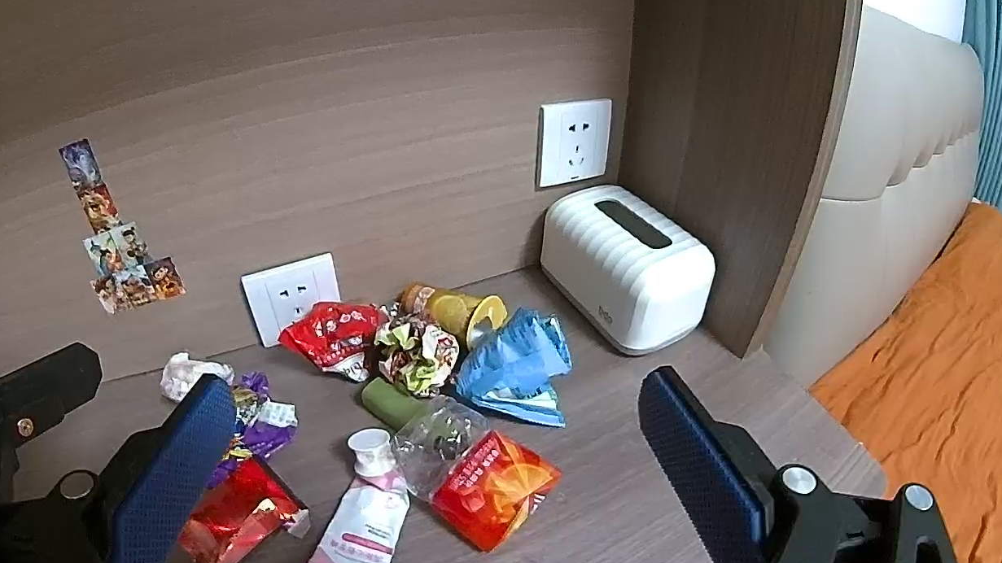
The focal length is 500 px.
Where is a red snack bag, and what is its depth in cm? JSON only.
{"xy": [329, 333], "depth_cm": 41.3}
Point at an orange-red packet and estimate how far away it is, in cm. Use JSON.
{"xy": [492, 488], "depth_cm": 28.7}
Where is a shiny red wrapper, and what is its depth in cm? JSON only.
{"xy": [239, 521], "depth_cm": 27.8}
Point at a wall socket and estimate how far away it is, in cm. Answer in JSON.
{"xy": [575, 142], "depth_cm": 48.3}
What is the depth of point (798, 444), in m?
0.322
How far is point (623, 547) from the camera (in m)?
0.282
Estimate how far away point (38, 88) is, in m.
0.274
